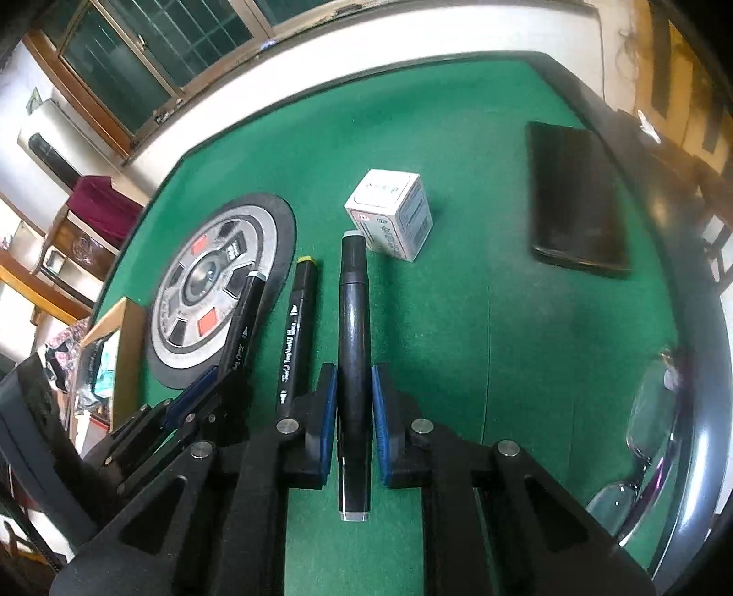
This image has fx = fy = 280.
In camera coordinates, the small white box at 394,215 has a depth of 130 mm.
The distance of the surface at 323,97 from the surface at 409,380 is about 454 mm.
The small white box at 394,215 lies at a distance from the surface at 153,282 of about 336 mm.
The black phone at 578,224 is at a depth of 124 mm.
